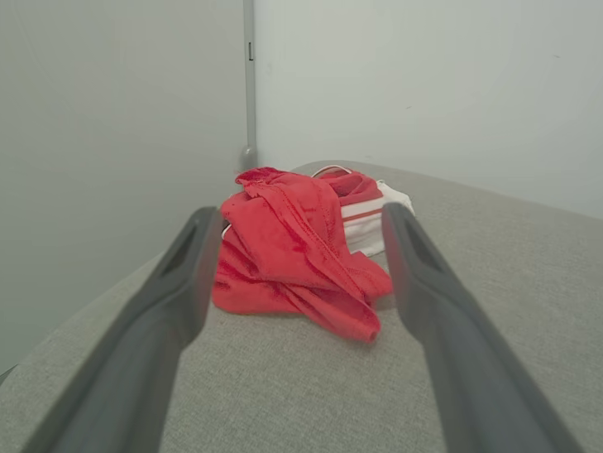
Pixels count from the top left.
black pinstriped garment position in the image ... No black pinstriped garment in view.
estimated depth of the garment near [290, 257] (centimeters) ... 30.8
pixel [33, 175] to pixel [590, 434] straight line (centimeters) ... 64.0
